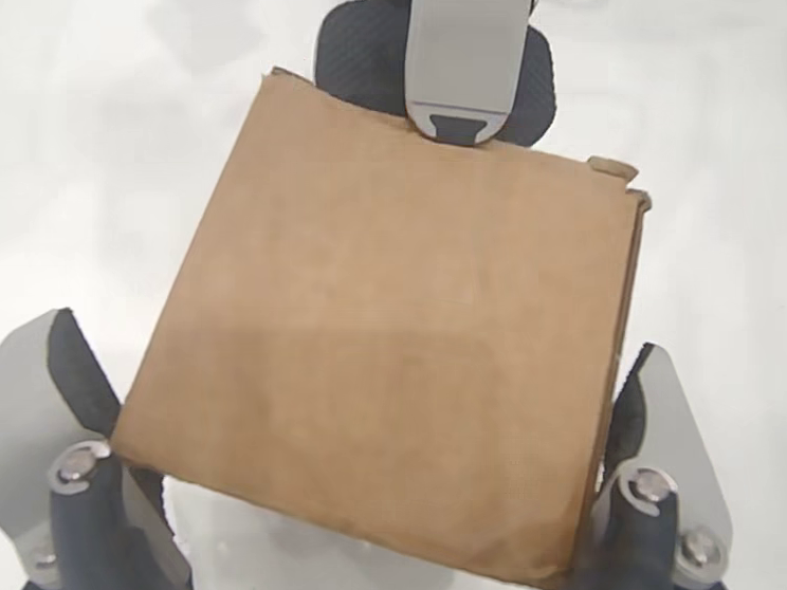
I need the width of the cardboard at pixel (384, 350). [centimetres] Approximately 8.2 centimetres
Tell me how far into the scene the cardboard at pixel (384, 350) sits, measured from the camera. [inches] Approximately 3.6 inches
